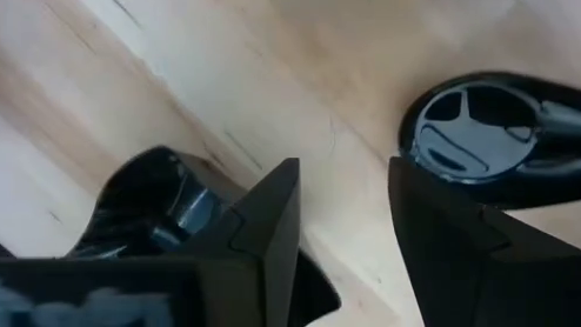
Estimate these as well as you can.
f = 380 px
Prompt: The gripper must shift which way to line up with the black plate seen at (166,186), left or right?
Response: left

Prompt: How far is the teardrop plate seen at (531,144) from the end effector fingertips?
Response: 6.4 centimetres

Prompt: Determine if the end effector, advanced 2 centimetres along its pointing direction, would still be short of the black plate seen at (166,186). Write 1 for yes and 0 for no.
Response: 0

